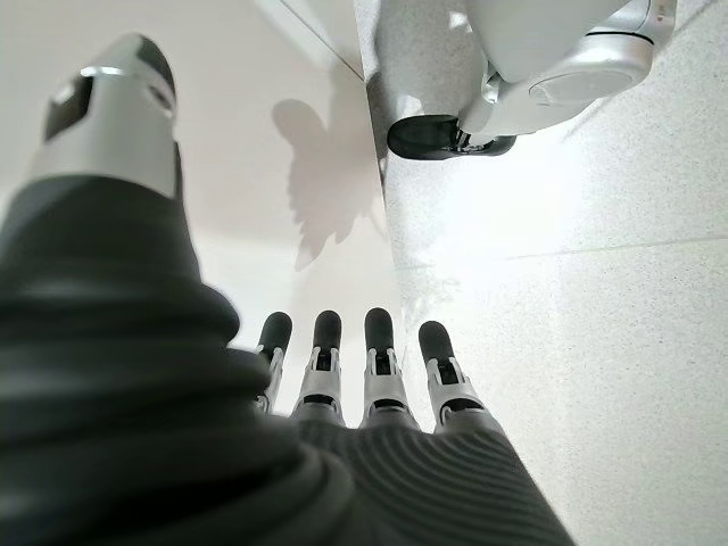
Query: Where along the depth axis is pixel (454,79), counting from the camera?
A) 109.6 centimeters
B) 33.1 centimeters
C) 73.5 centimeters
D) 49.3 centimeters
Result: D) 49.3 centimeters
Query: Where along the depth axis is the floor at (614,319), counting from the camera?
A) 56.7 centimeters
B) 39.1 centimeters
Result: A) 56.7 centimeters
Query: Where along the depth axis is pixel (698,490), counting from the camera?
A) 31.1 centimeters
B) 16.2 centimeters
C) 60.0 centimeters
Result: C) 60.0 centimeters
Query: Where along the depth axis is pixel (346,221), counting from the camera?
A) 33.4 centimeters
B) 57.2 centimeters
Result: A) 33.4 centimeters
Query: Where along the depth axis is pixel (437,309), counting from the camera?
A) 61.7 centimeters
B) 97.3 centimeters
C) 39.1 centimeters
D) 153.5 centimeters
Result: A) 61.7 centimeters
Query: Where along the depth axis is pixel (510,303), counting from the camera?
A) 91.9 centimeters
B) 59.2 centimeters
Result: B) 59.2 centimeters
